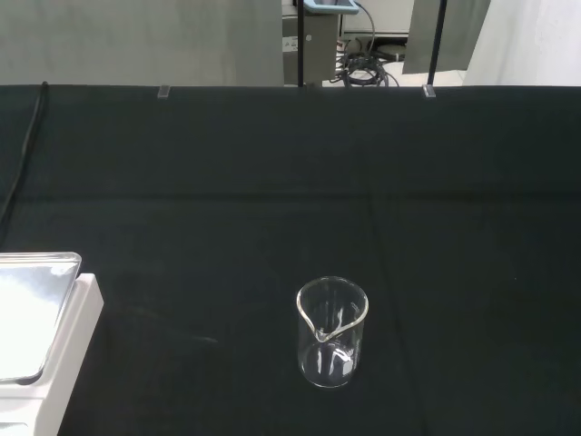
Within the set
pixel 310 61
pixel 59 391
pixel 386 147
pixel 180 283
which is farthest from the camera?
pixel 310 61

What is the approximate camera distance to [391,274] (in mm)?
678

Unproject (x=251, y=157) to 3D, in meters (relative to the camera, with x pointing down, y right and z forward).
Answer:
(-0.095, -0.064, 0.854)

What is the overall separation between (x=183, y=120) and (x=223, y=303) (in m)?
0.404

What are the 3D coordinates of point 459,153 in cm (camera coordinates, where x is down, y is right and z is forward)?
(-10.2, 25.9, 86.5)

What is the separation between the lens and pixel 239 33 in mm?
1276

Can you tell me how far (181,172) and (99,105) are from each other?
25.0 centimetres

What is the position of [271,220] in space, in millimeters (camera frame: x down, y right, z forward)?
(2, -29, 749)

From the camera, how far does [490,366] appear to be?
1.900ft

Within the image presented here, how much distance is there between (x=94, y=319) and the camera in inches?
23.75

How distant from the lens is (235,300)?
2.134 feet

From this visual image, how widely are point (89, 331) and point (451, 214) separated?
1.572ft

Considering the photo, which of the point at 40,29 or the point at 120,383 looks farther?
the point at 40,29

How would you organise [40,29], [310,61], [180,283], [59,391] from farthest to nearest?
[310,61] → [40,29] → [180,283] → [59,391]

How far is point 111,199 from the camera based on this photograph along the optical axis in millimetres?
778

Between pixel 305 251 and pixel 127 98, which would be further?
pixel 127 98

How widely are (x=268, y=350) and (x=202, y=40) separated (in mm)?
889

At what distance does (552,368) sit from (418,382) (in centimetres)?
14.0

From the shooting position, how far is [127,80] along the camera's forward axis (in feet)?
4.292

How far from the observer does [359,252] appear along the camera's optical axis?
2.315 feet

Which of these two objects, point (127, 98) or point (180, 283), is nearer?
point (180, 283)

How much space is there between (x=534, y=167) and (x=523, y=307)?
0.285 metres

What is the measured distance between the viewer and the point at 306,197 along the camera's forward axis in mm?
784
